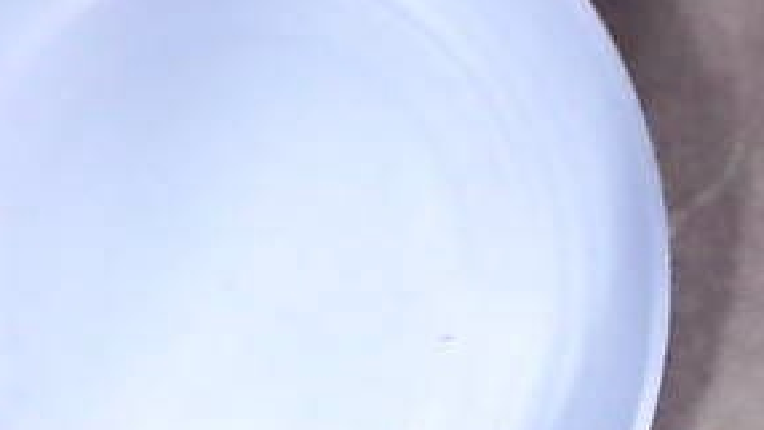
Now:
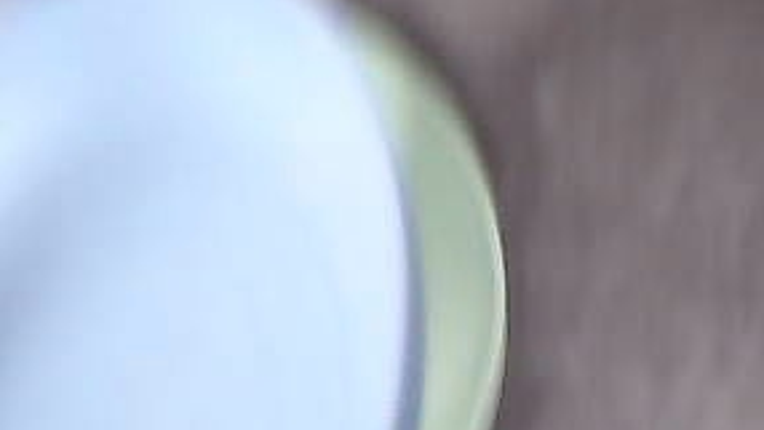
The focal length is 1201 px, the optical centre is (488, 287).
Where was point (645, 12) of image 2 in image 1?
out of view
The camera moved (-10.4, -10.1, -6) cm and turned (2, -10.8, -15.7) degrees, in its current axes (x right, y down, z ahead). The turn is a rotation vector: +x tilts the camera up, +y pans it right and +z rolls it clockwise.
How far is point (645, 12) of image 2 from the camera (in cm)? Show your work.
In image 1: out of view, so can't triangulate
Estimated depth ≈ 37.9 cm
